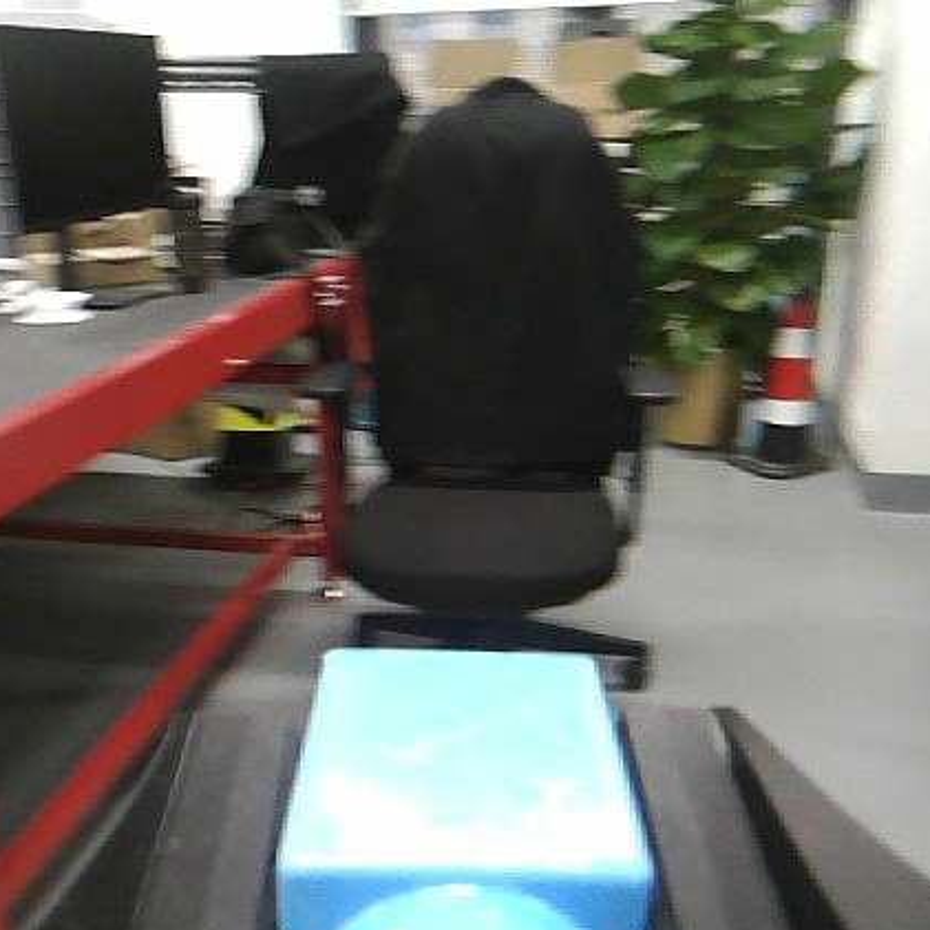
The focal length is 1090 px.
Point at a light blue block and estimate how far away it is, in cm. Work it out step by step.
Position in the image: (462, 772)
Edge pixels: (279, 854), (648, 854)
Size in the image = 648 - 279 = 369 px
Actual size ≈ 2.9 cm
Depth = focal length * actual size / size in the image = 1090 * 2.9 / 369 = 8.6 cm
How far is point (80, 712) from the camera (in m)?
2.051
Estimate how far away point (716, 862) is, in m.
0.089
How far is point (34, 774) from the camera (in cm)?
188.7
